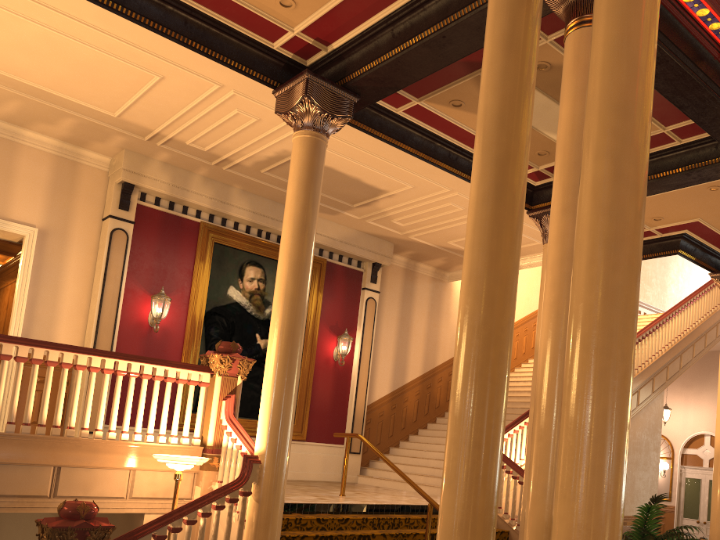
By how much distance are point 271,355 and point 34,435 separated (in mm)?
2287

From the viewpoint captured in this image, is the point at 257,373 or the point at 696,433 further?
the point at 696,433

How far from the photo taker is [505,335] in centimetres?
398

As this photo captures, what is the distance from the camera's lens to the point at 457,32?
629cm

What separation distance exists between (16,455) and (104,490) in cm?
89

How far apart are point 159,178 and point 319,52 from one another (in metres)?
4.58

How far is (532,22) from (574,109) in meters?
0.73

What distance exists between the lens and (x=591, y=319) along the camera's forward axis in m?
3.34

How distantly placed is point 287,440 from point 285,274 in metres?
1.65

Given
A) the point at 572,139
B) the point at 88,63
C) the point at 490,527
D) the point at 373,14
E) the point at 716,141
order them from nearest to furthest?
the point at 490,527 < the point at 572,139 < the point at 373,14 < the point at 716,141 < the point at 88,63

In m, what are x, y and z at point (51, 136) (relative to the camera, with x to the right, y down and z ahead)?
(-4.48, -1.87, 10.76)

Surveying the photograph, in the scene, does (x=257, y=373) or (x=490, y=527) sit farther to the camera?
(x=257, y=373)

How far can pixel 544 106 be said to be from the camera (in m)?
7.88

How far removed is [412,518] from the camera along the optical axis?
8454 mm

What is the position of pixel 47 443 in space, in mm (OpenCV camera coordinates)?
(-2948, 1655, 6564)

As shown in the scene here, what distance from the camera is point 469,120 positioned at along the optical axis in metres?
8.40

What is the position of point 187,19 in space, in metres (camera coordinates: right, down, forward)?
(-1.64, -2.32, 7.09)

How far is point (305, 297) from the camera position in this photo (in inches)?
275

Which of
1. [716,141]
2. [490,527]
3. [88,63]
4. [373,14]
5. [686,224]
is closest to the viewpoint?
[490,527]

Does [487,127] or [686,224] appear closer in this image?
[487,127]

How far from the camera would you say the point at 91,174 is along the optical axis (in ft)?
36.5

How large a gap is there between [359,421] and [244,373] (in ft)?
18.7

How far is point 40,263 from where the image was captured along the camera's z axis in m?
10.5
